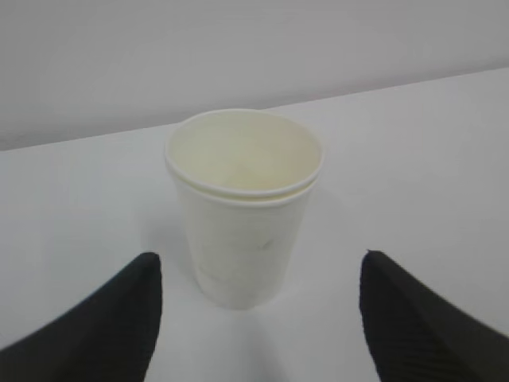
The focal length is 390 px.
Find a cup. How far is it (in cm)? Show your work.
Position in the image: (242, 166)
Endpoints: (199, 285), (258, 110)
Apparent span = √((258 - 199)² + (285 - 110)²) = 185 px
Real span ≈ 10.1 cm
Depth = focal length × real span / apparent span = 390 × 10.1 / 185 = 21.3 cm
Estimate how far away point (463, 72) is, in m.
0.54
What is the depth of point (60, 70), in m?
0.33
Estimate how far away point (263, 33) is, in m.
0.38
